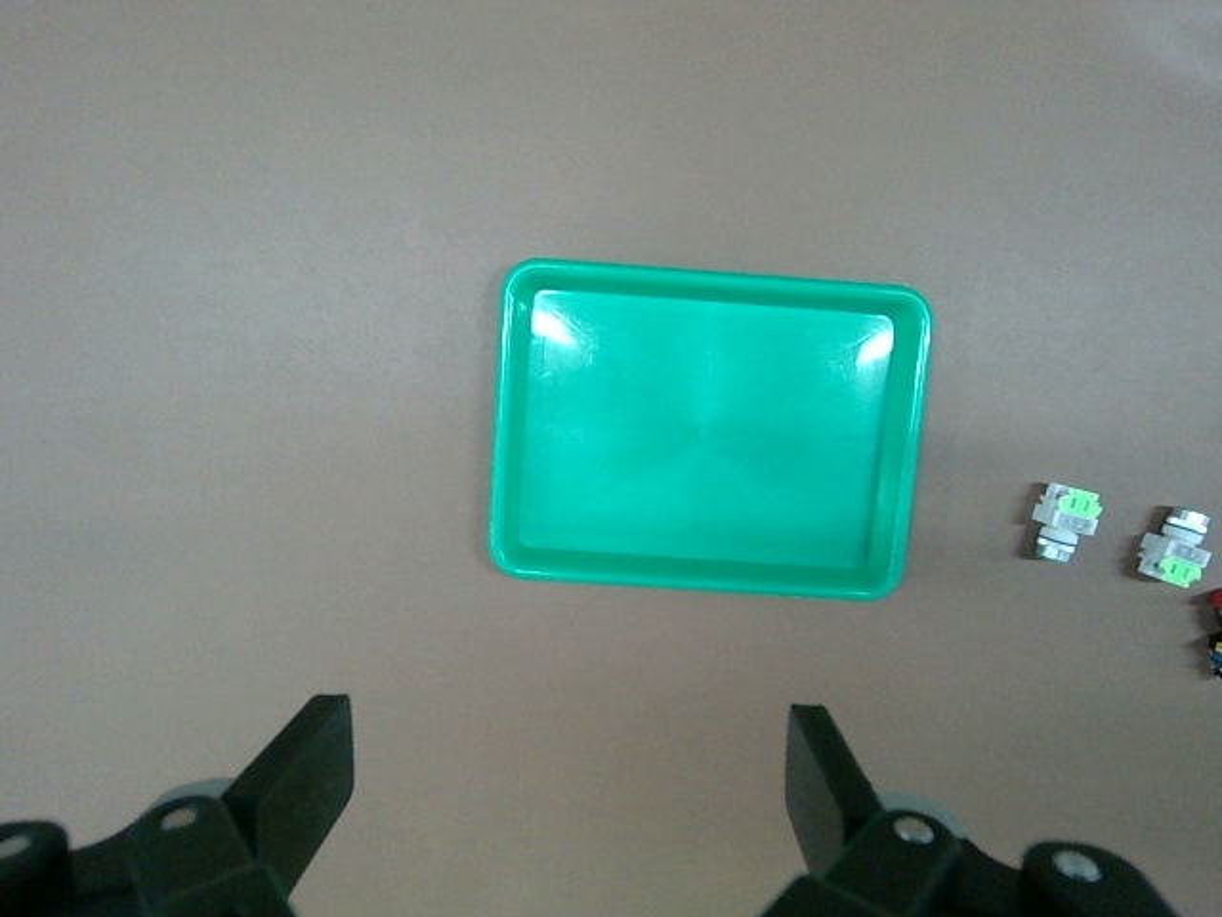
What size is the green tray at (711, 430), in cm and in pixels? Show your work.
True size ≈ 33.8 cm
Edges: (496, 415), (917, 447)
Size in the image = √((917 − 496)² + (447 − 415)²) = 422 px
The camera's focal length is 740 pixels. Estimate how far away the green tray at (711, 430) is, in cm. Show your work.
Depth = focal length × true size ÷ size in the image = 740 × 33.8 ÷ 422 = 59.3 cm
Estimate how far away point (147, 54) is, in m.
0.562
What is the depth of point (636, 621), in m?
0.628
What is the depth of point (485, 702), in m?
0.635
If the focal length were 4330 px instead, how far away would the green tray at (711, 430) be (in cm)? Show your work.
Depth = focal length × true size ÷ size in the image = 4330 × 33.8 ÷ 422 = 346.8 cm
